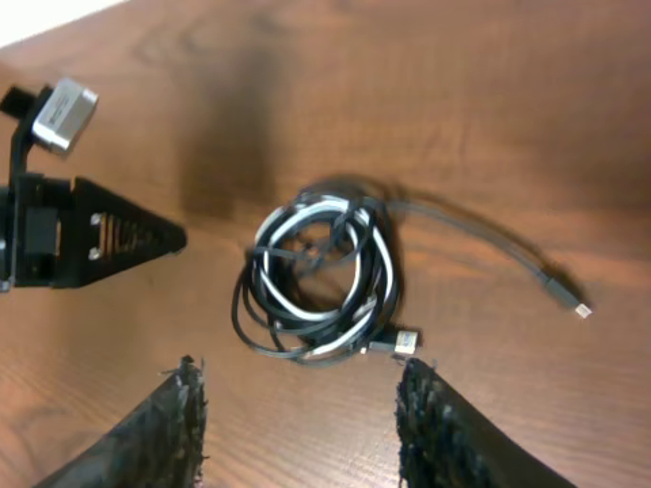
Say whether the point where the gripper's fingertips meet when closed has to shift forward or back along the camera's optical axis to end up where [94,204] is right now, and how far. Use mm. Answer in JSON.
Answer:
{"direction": "forward", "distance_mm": 152}

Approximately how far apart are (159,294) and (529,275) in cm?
31.4

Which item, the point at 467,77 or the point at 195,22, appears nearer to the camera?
the point at 467,77

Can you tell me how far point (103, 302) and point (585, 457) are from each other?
1.396ft

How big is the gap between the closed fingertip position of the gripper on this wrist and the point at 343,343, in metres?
0.207

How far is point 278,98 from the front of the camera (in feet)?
1.321

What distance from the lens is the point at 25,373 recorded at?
18.89 inches

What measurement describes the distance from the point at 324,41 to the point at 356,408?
12.12 inches

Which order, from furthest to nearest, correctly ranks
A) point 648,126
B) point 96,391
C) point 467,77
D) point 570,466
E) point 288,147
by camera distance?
point 96,391, point 288,147, point 467,77, point 648,126, point 570,466

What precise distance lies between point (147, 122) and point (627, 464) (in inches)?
19.83

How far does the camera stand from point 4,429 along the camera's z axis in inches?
18.58

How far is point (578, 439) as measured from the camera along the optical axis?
0.241 meters

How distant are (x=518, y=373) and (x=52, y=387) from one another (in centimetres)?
45.6

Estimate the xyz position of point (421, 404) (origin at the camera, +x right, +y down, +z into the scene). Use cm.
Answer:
(1.7, 2.8, 7.9)

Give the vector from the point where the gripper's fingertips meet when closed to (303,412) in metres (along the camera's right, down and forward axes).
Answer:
(-0.009, 0.086, 0.220)

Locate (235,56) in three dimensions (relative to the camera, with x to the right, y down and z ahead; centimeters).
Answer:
(-9.3, -19.3, 44.5)

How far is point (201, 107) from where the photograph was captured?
451 mm

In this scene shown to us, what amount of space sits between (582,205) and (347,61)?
21.6cm

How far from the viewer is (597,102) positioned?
0.278 metres

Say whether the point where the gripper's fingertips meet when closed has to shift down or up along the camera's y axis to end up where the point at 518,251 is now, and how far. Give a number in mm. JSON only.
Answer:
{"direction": "up", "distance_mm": 30}

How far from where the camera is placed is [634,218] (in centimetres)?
25.5

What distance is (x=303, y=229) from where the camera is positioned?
35.3 centimetres

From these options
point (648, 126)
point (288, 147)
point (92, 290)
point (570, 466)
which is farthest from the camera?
point (92, 290)

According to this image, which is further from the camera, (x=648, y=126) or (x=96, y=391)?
(x=96, y=391)

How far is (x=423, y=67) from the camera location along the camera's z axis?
340mm

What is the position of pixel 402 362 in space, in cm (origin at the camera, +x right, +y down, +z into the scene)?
(4.9, 7.8, 29.2)

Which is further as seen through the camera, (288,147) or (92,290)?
(92,290)
